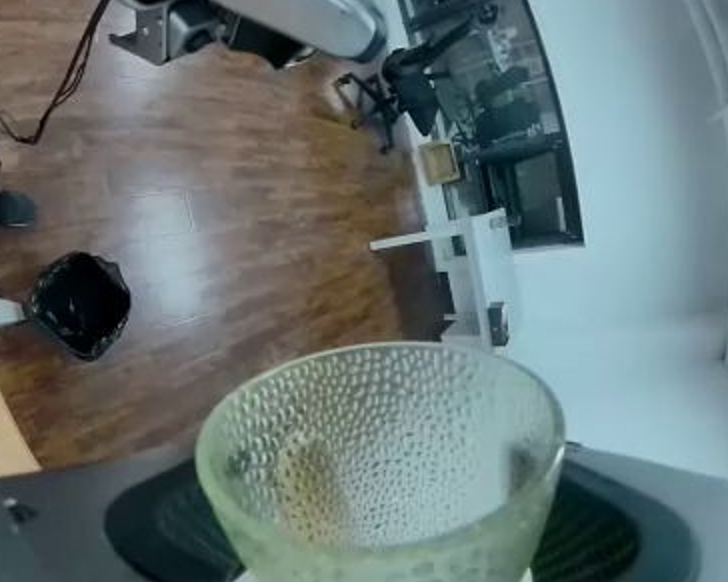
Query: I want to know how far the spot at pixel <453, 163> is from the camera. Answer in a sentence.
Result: The spot at pixel <453, 163> appears at a camera distance of 96.3 in.
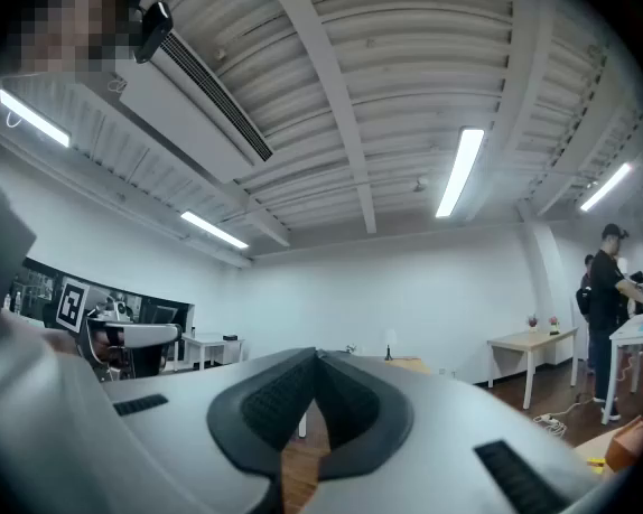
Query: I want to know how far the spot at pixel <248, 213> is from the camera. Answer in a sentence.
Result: The spot at pixel <248, 213> appears at a camera distance of 78.5 in.
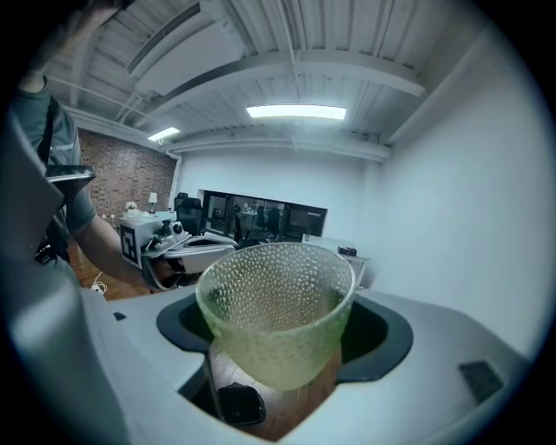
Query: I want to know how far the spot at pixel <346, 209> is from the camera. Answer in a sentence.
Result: The spot at pixel <346, 209> appears at a camera distance of 87.7 in.
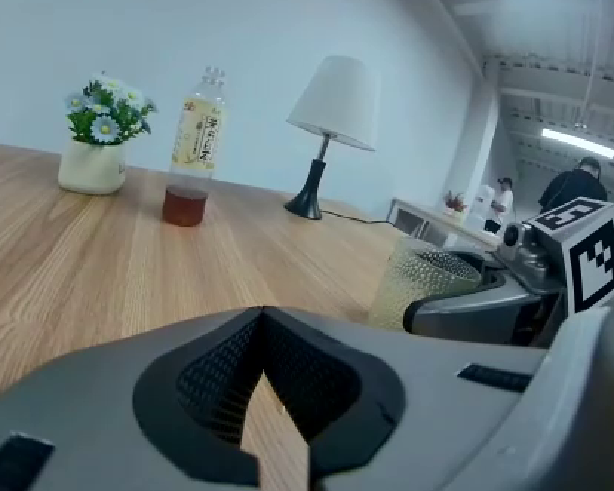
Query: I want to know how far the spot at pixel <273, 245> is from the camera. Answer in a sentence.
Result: The spot at pixel <273, 245> appears at a camera distance of 11.6 in.
